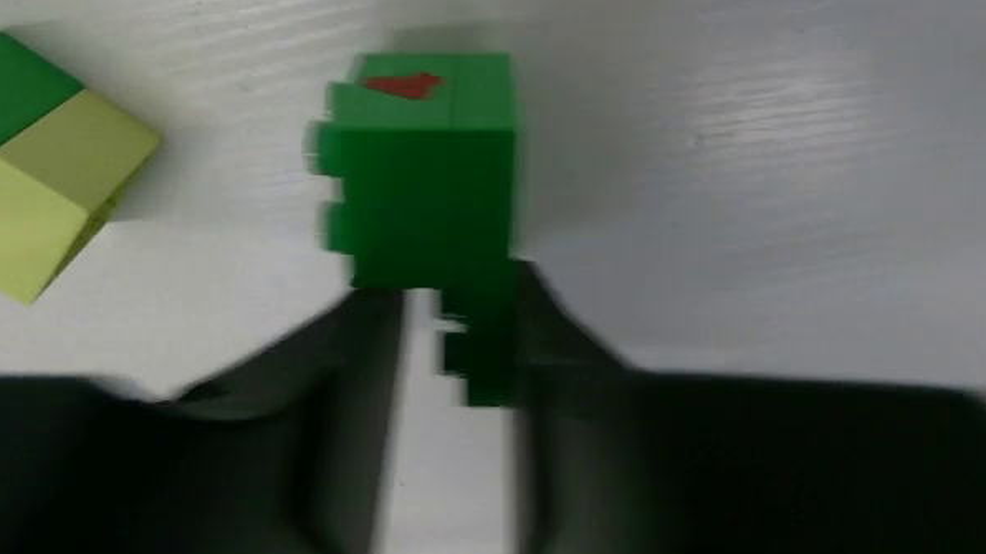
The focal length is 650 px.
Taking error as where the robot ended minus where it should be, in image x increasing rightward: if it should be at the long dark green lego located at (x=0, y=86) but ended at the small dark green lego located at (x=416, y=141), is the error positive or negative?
positive

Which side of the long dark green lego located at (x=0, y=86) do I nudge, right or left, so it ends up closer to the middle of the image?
left

